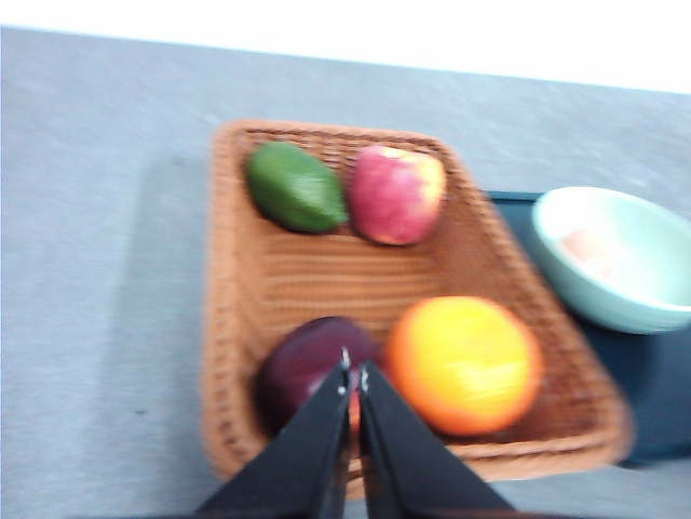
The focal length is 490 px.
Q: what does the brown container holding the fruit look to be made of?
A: Looks like woven wicker, or plastic made to look like it.
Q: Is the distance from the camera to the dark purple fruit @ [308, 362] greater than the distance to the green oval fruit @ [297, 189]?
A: no
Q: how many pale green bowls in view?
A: just one
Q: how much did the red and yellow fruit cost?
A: can't tell from the photo
